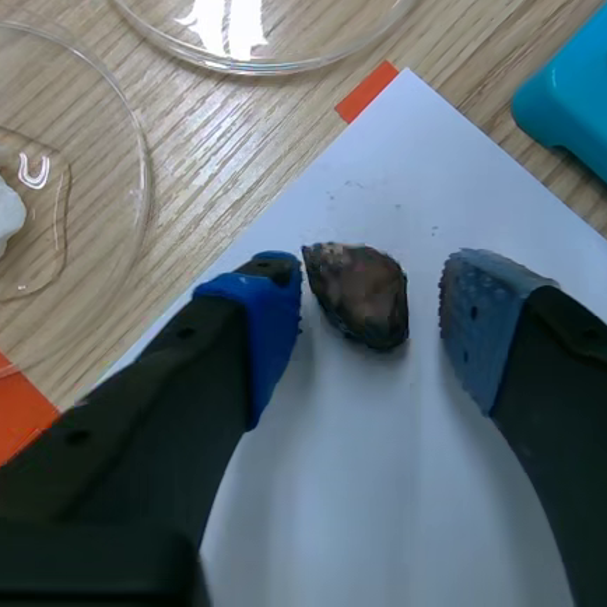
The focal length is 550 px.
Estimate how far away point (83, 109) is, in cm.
13.5
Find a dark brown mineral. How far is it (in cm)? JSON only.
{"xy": [358, 301], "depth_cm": 12.4}
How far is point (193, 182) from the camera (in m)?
0.133
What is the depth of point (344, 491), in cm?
12.1
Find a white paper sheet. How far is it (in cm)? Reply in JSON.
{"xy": [431, 481], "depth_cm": 12.2}
